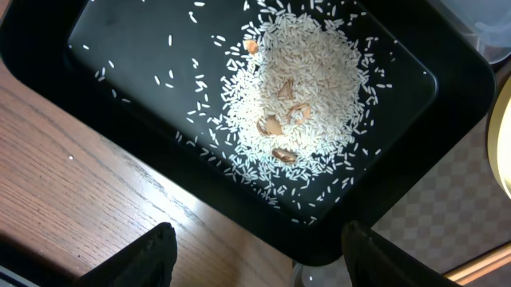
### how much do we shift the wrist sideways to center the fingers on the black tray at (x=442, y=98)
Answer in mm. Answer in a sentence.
The sideways correction needed to align the end effector with the black tray at (x=442, y=98) is 144 millimetres right.

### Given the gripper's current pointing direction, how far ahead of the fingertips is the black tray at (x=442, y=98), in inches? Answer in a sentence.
The approach depth from the fingertips to the black tray at (x=442, y=98) is about 4.9 inches.

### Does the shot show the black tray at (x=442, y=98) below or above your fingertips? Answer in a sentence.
The black tray at (x=442, y=98) appears above the fingertips in the shot.

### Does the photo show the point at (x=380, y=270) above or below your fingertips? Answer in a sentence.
In the photo, the point at (x=380, y=270) is below the fingertips.

